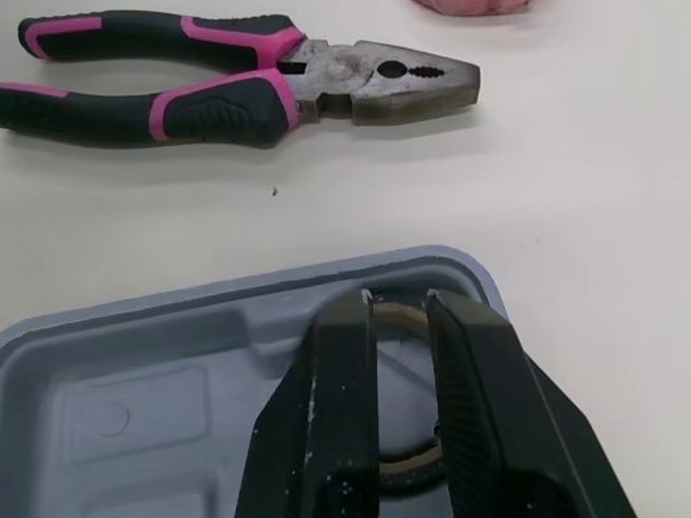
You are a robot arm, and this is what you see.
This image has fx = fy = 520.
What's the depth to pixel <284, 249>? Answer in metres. From the lens, pixel <284, 249> is about 0.14 m away.
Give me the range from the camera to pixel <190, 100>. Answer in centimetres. Pixel <190, 100> has a depth from the camera of 15 cm.
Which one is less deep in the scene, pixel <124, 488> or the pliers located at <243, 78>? When pixel <124, 488> and the pliers located at <243, 78> are compared by distance to the camera, the closer is pixel <124, 488>.
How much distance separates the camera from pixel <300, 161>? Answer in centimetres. The z-distance from the camera to pixel <300, 161> is 15 cm.
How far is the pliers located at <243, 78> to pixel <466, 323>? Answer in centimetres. From the pliers located at <243, 78> to pixel <466, 323> it is 11 cm.
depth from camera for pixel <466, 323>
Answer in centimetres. From the lens, pixel <466, 323> is about 8 cm away.
